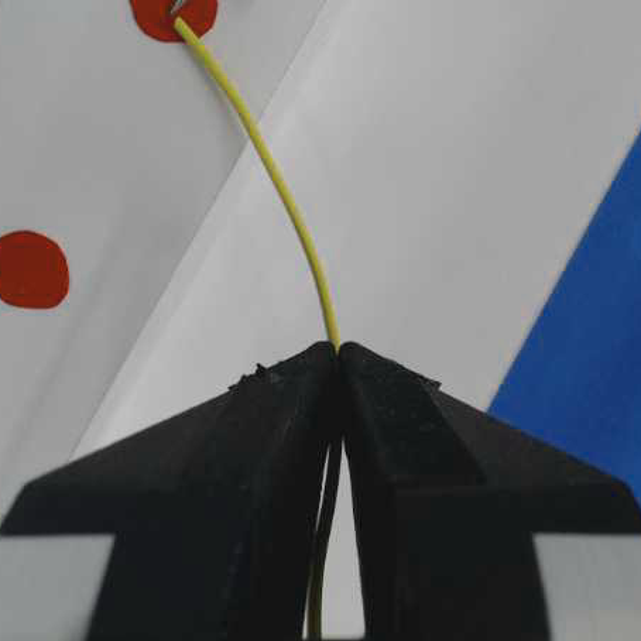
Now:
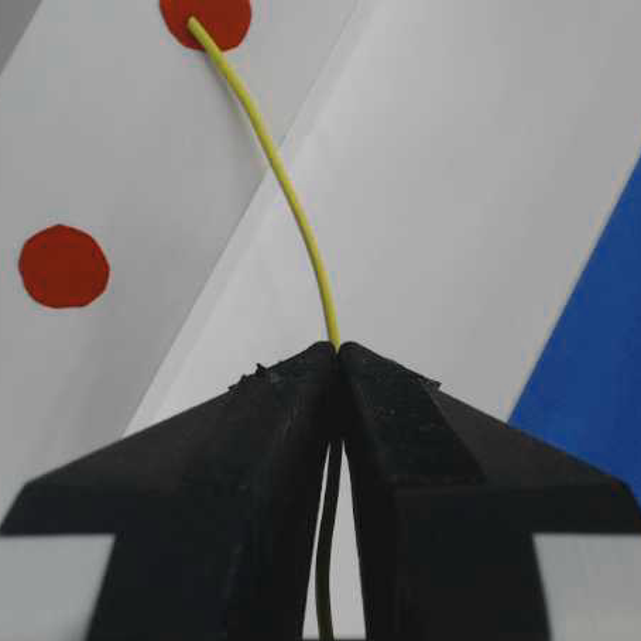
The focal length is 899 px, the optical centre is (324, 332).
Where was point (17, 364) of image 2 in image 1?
[125, 99]
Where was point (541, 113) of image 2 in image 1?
out of view
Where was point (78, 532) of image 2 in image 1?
on the gripper
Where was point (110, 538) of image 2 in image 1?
on the gripper
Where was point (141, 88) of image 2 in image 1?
out of view
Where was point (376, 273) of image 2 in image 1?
[470, 48]
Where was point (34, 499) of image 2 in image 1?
on the gripper
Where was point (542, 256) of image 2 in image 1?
[636, 42]
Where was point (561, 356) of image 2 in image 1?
out of view
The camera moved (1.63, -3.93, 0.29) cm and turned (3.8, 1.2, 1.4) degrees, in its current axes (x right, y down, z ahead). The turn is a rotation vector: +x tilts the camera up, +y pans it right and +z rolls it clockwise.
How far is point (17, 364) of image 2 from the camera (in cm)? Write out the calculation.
In image 1: (125, 99)
Lens distortion: small
Corrected for the turn = (125, 99) rotated by (-3.8, -1.2, -1.4) degrees = (103, 166)
Shift in y = 166 - 364 = -198 px
Pixels from centre = 166 - 332 = -166 px
Depth = (focal length * move down - pixels from centre * move ahead) / shift = (899 * (-3.93) - (-166) * 0.29) / (-198) = (-3533.07 - (-48.14)) / (-198) = -3484.93 / (-198) = 17.6 cm
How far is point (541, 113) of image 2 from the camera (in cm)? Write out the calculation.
In image 1: out of view, so can't triangulate
Depth ≈ 21.8 cm
